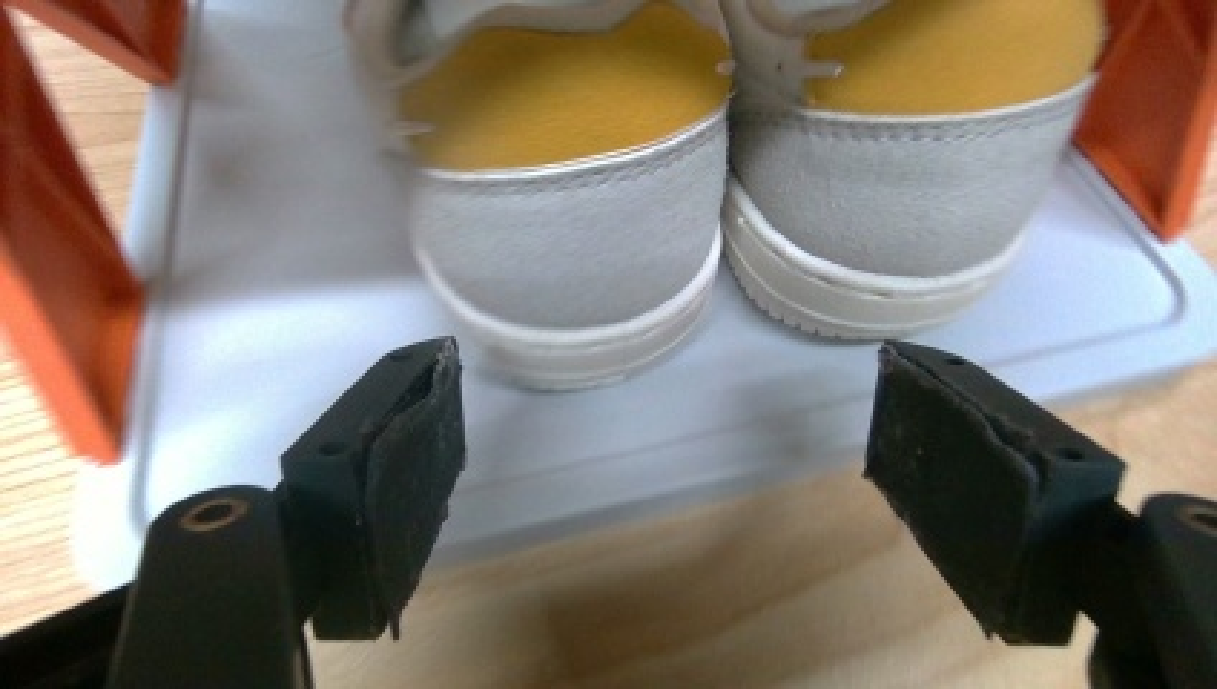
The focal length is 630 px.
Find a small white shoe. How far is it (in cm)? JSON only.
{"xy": [552, 101], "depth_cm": 8.6}
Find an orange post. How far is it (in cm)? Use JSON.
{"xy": [1152, 110], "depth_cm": 14.7}
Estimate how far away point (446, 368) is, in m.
0.089
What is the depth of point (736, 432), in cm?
12.6
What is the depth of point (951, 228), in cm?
10.6
